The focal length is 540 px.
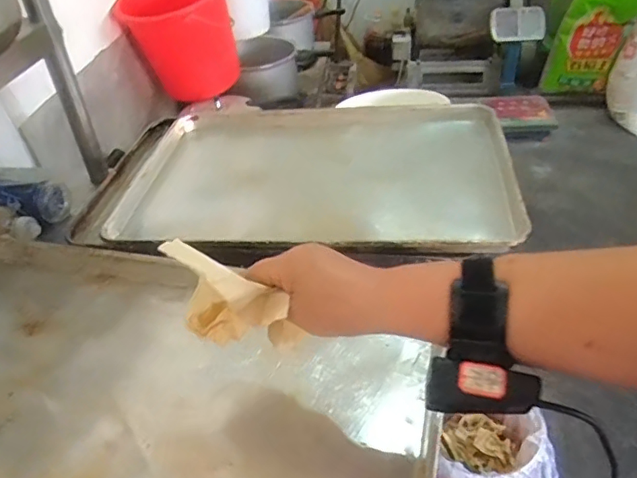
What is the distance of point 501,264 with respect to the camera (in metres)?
0.354

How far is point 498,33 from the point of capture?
259.3 cm

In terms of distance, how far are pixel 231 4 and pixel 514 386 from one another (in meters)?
1.900

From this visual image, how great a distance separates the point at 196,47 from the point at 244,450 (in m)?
1.447

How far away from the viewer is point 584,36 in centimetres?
248.8

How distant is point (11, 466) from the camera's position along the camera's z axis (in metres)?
0.464

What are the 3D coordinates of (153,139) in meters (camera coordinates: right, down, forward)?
(-0.313, -0.188, 1.020)

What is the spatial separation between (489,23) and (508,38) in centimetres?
12.5

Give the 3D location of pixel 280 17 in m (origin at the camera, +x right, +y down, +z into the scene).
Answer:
(-0.161, -0.938, 2.279)

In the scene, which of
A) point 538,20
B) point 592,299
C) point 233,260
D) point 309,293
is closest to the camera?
point 592,299

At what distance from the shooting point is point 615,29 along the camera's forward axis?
2433mm

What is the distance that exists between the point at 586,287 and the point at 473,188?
1.693 ft

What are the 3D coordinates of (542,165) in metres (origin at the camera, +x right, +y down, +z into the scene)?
(0.979, -0.320, 2.357)

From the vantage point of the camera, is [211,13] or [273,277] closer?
[273,277]

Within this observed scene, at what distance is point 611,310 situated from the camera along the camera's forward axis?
12.70 inches

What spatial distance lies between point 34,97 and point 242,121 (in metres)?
0.544

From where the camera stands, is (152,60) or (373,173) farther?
(152,60)

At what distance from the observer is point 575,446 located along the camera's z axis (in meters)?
1.308

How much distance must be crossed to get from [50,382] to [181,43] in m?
1.337

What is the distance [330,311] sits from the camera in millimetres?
380

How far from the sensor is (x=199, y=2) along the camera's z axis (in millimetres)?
1531

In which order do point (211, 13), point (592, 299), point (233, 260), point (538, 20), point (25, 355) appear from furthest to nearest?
point (538, 20), point (211, 13), point (233, 260), point (25, 355), point (592, 299)

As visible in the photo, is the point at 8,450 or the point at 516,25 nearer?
the point at 8,450
